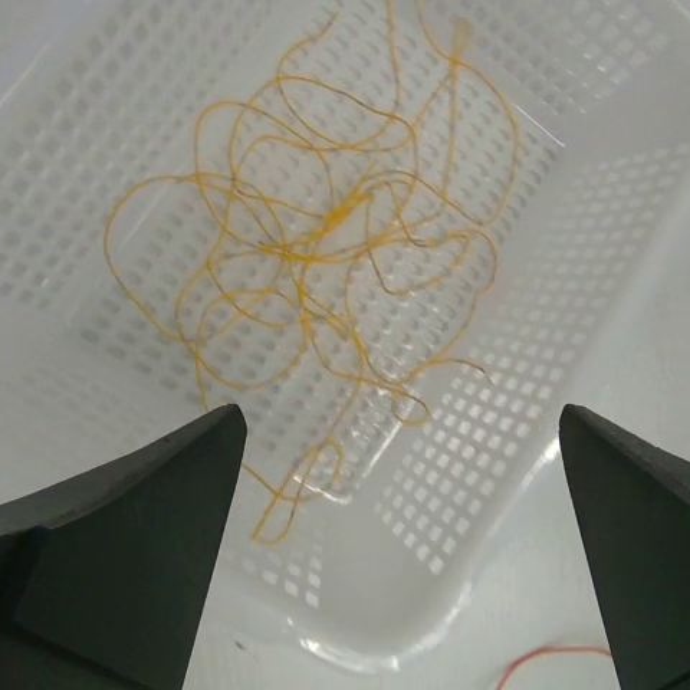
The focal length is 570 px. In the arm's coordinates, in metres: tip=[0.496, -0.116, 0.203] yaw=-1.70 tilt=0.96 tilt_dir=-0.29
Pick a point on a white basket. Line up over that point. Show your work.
White basket: at (62, 381)
Going straight down, the gripper lands at: (313, 408)
Error right in the picture ≈ -0.122 m
Error up in the picture ≈ 0.014 m
Picture right, in the arm's axes = (cos(yaw), sin(yaw)) = (cos(-1.70), sin(-1.70)) = (-0.129, -0.992)
Picture up, in the arm's axes = (-sin(yaw), cos(yaw)) = (0.992, -0.129)
Move = error right × picture right + error up × picture up = -0.122 × (-0.129, -0.992) + 0.014 × (0.992, -0.129) = (0.030, 0.119) m
New position = tip + move = (0.496, -0.116) + (0.030, 0.119) = (0.526, 0.003) m
Distance to move = √(0.030² + 0.119²) = 0.123 m
Already lined up (within 0.02 m)? 0.123 ≥ 0.02, so no
